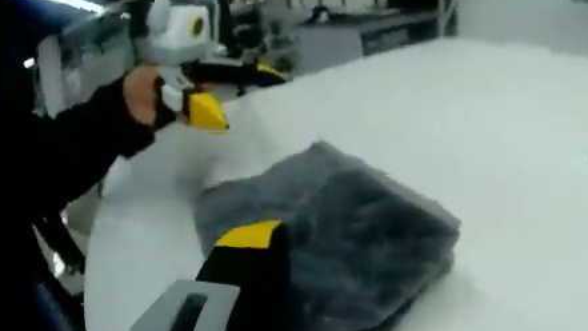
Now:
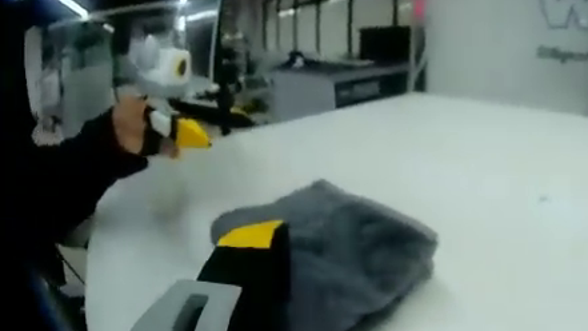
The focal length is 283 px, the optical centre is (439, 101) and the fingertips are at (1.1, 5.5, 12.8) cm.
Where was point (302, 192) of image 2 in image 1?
[309, 159]
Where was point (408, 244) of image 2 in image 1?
[424, 238]
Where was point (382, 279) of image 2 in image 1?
[385, 288]
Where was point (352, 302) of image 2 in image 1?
[351, 314]
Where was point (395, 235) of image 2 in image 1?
[409, 226]
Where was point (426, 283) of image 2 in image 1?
[446, 277]
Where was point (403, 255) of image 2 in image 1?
[417, 253]
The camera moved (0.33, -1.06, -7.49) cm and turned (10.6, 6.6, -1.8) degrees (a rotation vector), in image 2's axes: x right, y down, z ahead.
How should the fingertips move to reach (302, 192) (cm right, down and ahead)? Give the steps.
In image 1: (309, 159)
Lens distortion: too large to triangulate
Depth by eye ≈ 28.1 cm
Right of the camera ≈ -15.6 cm
Down from the camera ≈ 10.3 cm
Offset = (right, down, depth) - fingertips = (-15.6, 10.3, 28.1) - (1.1, 5.5, 12.8) = (-16.7, 4.8, 15.3) cm
Would closing now pinch that exact spot? no
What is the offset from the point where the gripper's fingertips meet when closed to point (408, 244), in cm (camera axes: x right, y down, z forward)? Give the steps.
In image 1: (424, 238)
Lens distortion: too large to triangulate
Depth by eye ≈ 21.7 cm
Right of the camera ≈ -2.6 cm
Down from the camera ≈ 12.1 cm
Offset = (right, down, depth) - fingertips = (-2.6, 12.1, 21.7) - (1.1, 5.5, 12.8) = (-3.7, 6.6, 8.9) cm
Would closing now pinch that exact spot? no
